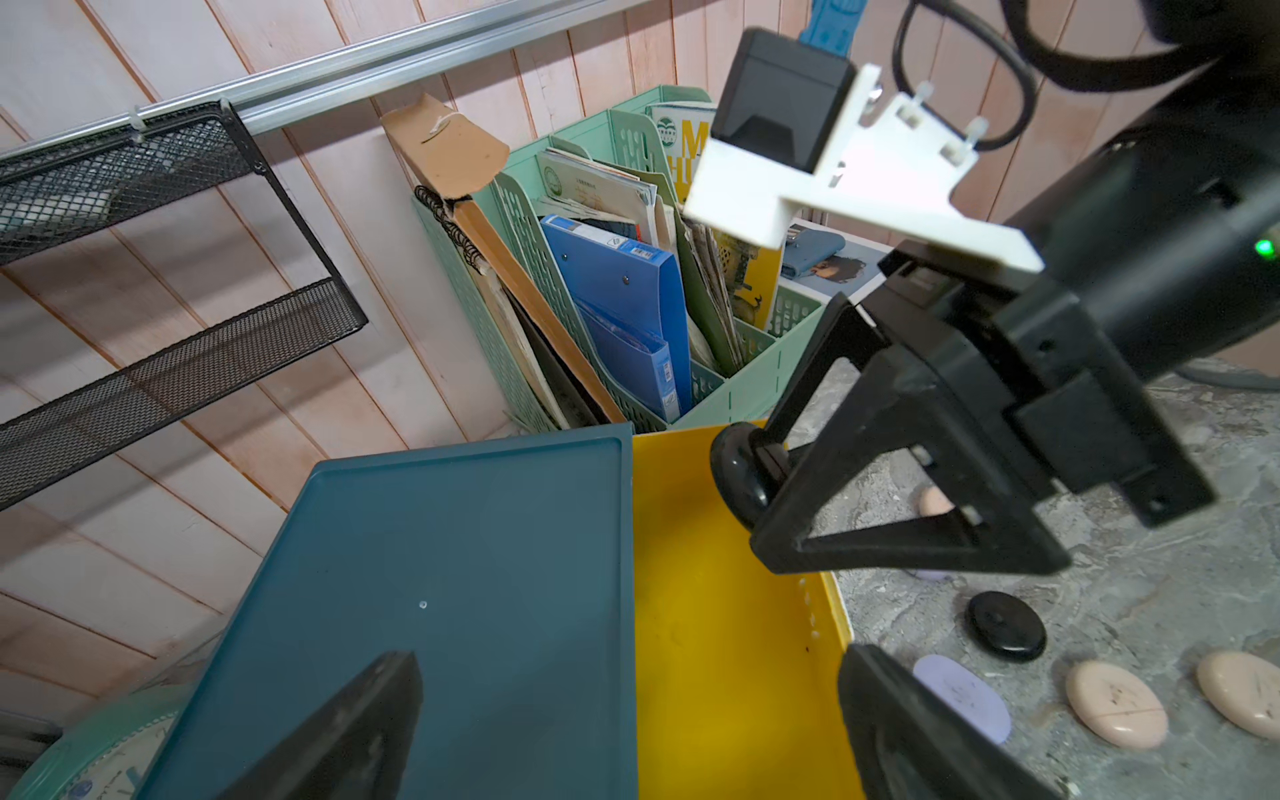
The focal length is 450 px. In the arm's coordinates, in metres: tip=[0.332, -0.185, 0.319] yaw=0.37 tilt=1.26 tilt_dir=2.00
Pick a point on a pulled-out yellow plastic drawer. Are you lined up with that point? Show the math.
Pulled-out yellow plastic drawer: at (740, 631)
Where the gripper would land, going straight down: (691, 781)
Gap right in the picture ≈ 0.032 m
Gap up in the picture ≈ 0.057 m
Picture right, in the arm's axes = (cos(yaw), sin(yaw)) = (cos(0.37), sin(0.37)) = (0.932, 0.362)
Picture up, in the arm's axes = (-sin(yaw), cos(yaw)) = (-0.362, 0.932)
Move = gap right * picture right + gap up * picture up = 0.032 * (0.932, 0.362) + 0.057 * (-0.362, 0.932) = (0.009, 0.065) m
New position = tip + move = (0.332, -0.185) + (0.009, 0.065) = (0.341, -0.120) m
Distance to move = sqrt(0.009^2 + 0.065^2) = 0.066 m
Lined up (within 0.02 m)? 0.066 >= 0.02, so no
